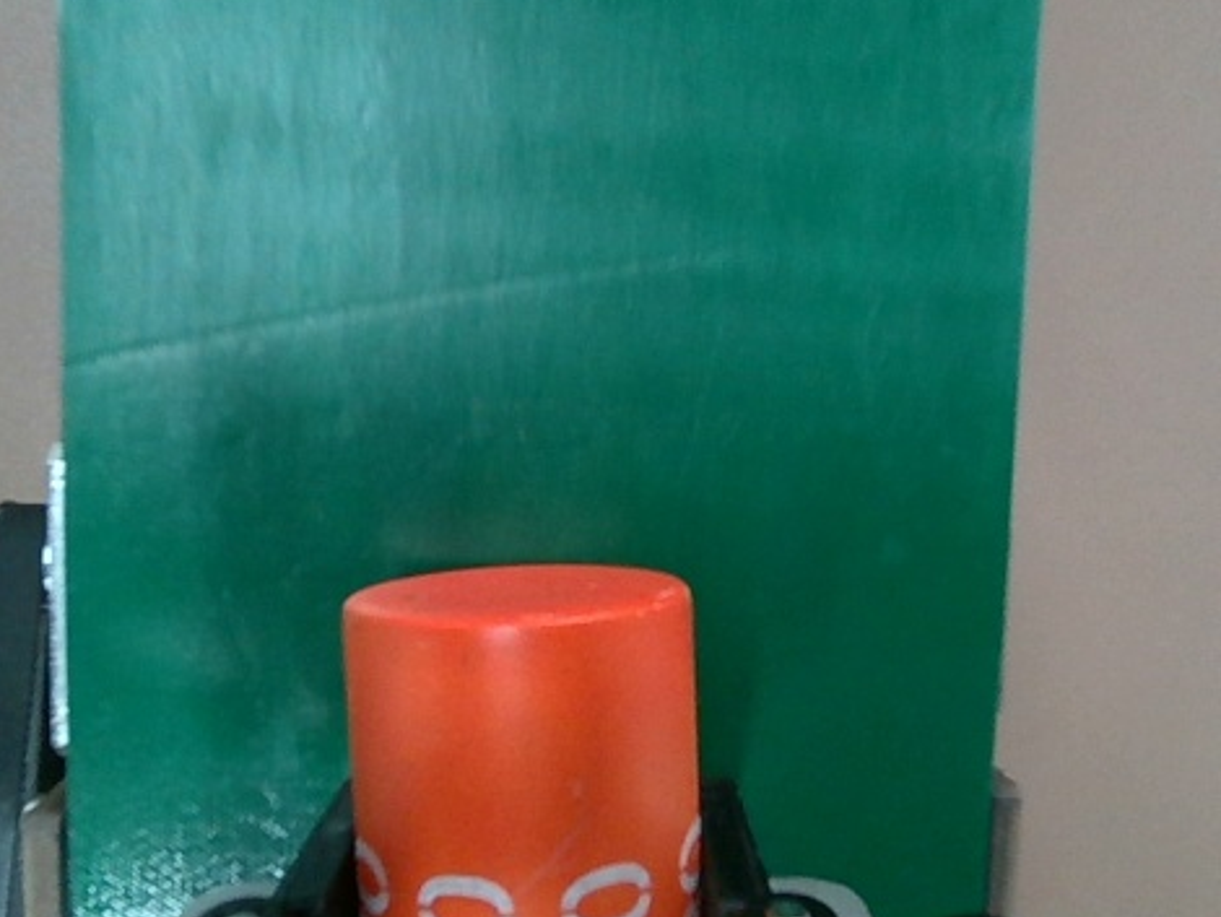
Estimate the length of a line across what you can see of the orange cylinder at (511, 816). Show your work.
Actual span ≈ 4.3 cm
Edges: (356, 822), (696, 809)
Span in the image = sqrt((696 - 356)^2 + (822 - 809)^2) = 340 px
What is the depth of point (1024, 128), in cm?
15.6
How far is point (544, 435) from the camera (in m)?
0.154
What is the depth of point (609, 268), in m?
0.153
